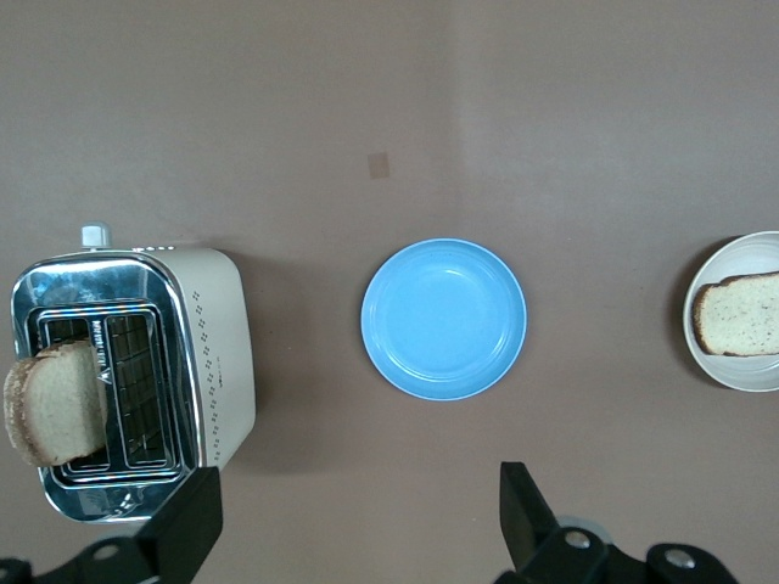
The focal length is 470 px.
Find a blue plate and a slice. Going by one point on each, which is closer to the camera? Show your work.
Blue plate: at (444, 313), depth ≈ 58.4 cm
Slice: at (52, 392), depth ≈ 38.9 cm
Depths: 38.9 < 58.4
Answer: slice
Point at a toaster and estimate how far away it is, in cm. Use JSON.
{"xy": [161, 309], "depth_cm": 40.5}
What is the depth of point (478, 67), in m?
0.55
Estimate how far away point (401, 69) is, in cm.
55.2
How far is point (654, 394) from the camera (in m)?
0.60
